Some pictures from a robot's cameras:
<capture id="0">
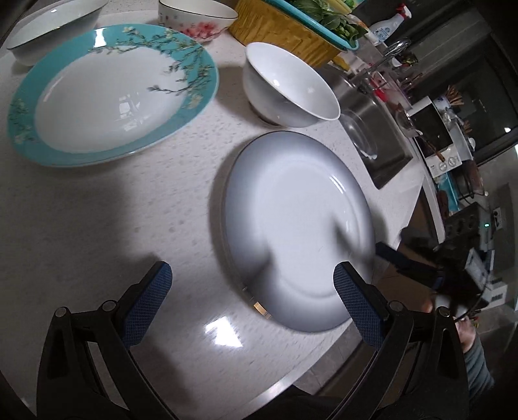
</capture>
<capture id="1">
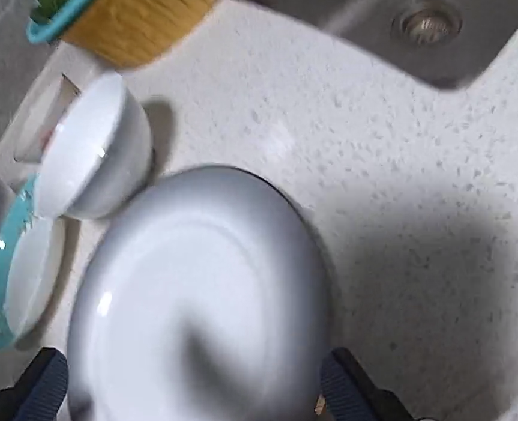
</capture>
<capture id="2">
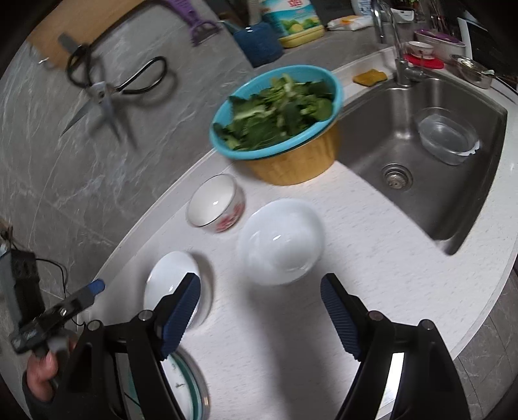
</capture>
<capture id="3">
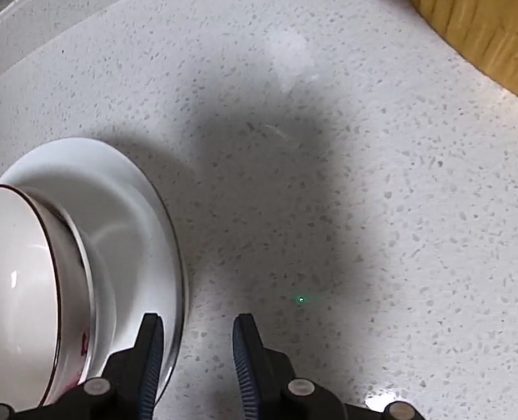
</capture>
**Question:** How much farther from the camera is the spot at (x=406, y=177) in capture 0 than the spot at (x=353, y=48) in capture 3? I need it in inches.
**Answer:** 13.7in

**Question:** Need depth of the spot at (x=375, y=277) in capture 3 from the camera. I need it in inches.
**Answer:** About 6.7in

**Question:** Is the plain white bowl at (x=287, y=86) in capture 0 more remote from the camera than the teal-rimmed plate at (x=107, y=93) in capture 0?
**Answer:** Yes

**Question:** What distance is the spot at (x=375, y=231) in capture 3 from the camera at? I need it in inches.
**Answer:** About 6.9in

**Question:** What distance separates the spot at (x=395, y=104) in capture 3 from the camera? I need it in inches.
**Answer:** About 7.4in

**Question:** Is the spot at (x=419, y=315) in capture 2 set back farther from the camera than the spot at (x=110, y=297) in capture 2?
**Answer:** No

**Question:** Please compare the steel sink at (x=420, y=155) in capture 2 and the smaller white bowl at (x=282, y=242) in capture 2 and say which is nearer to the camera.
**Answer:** The smaller white bowl

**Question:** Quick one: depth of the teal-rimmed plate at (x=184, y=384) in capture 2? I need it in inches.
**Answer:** About 9.2in

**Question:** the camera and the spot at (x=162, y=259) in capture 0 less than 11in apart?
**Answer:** Yes

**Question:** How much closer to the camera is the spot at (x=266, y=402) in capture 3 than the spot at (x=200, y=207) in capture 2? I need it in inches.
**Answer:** 13.9in

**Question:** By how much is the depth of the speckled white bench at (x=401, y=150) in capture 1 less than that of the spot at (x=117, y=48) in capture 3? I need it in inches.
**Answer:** 2.7in

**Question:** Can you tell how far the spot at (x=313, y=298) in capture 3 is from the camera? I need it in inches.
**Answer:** About 6.8in

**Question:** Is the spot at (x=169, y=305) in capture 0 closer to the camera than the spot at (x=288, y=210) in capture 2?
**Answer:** Yes

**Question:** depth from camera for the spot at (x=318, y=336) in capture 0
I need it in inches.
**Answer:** About 7.8in

